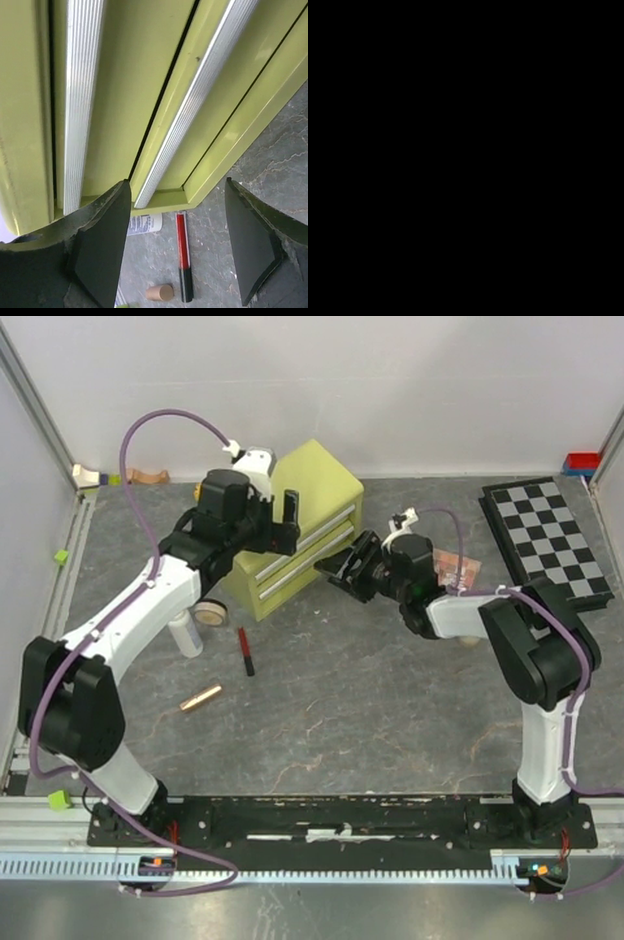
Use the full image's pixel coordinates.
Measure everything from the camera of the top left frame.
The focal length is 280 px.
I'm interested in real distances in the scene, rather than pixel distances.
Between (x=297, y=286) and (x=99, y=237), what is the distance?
0.06 meters

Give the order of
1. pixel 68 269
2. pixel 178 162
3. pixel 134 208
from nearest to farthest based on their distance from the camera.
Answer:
1. pixel 68 269
2. pixel 178 162
3. pixel 134 208

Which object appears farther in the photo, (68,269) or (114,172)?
(114,172)

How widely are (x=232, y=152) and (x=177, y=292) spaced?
239 millimetres

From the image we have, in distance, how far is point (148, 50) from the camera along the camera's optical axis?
141 mm

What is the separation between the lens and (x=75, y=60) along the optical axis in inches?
4.75

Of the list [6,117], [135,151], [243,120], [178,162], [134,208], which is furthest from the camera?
[134,208]

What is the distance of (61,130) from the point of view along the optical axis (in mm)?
163

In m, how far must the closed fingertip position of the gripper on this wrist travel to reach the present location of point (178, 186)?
0.14

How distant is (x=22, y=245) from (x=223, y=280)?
235 millimetres

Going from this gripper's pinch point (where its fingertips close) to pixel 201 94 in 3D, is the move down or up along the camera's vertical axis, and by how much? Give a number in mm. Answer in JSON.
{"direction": "up", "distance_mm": 50}

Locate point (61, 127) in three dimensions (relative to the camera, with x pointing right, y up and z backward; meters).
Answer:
(-0.051, 0.015, -0.160)

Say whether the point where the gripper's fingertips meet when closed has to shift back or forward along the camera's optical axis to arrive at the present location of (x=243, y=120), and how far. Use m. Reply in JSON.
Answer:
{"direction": "forward", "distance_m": 0.046}

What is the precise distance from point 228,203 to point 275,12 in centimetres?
10.1

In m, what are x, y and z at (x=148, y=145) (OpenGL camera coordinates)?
(-0.003, 0.006, -0.205)

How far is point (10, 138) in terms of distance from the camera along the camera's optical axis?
0.14m

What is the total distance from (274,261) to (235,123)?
0.15 metres

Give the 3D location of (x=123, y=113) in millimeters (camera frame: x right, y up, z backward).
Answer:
(-18, 25, -176)

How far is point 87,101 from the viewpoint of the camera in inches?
5.57

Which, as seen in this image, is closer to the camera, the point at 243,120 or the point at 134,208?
the point at 243,120

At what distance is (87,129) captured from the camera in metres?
0.16

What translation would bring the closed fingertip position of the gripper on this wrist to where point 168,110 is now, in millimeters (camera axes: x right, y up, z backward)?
(-3, 44, -20)

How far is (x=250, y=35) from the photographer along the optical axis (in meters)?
0.15

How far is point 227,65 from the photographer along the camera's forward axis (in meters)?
0.16

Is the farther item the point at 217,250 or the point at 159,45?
the point at 217,250

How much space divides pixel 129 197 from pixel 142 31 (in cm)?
8.2

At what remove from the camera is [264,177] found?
0.20 m
